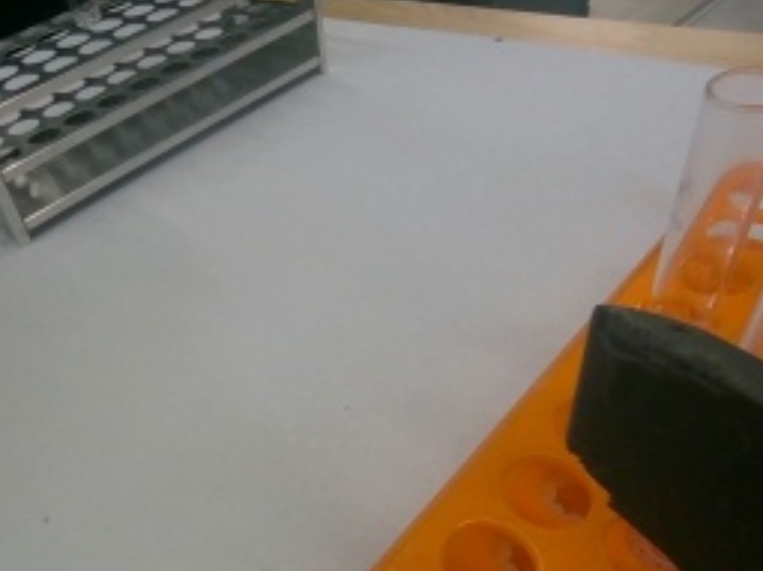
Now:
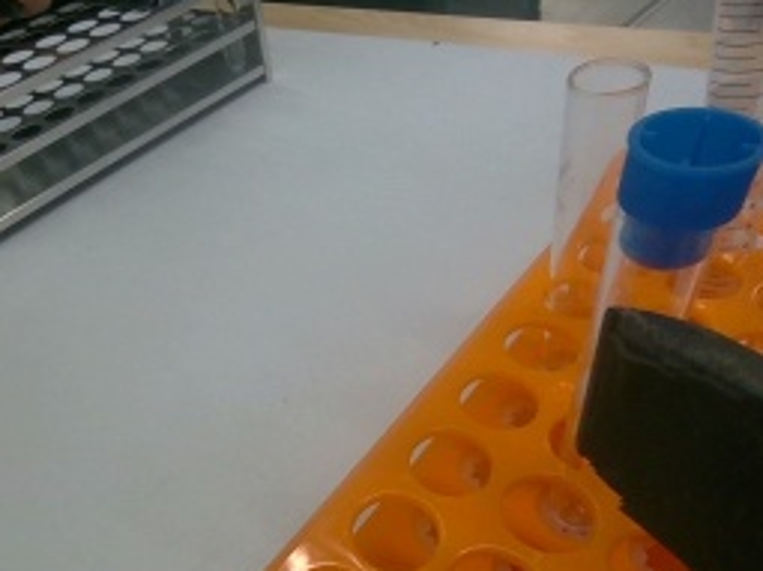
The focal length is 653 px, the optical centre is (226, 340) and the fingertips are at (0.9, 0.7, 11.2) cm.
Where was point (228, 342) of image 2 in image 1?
[287, 344]
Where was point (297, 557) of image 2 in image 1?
out of view
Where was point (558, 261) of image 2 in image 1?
[660, 280]
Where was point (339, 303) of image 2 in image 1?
[404, 309]
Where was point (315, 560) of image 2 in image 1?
out of view
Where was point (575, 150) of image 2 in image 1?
[701, 165]
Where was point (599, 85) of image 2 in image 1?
[742, 96]
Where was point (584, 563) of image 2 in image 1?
out of view
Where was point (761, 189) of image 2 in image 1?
out of view
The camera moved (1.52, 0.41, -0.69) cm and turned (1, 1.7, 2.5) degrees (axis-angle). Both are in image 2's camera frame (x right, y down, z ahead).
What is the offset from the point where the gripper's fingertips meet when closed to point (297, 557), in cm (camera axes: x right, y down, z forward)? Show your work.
In image 1: out of view, so can't triangulate
Estimated depth: about 13.9 cm
Right of the camera = (x - centre x) * depth / focal length = (297 - 226) * 13.9 / 653 = 1.5 cm
Down from the camera = (y - centre y) * depth / focal length = (557 - 340) * 13.9 / 653 = 4.6 cm
Offset = (right, down, depth) - fingertips = (1.5, 4.6, 13.9) - (0.9, 0.7, 11.2) = (0.6, 3.9, 2.7) cm
Between the fingers? no
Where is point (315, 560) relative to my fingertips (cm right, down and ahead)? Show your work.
In image 1: out of view, so can't triangulate
Estimated depth: about 13.8 cm
Right of the camera = (x - centre x) * depth / focal length = (315 - 226) * 13.8 / 653 = 1.9 cm
Down from the camera = (y - centre y) * depth / focal length = (560 - 340) * 13.8 / 653 = 4.6 cm
Offset = (right, down, depth) - fingertips = (1.9, 4.6, 13.8) - (0.9, 0.7, 11.2) = (1.0, 3.9, 2.6) cm
Between the fingers? no
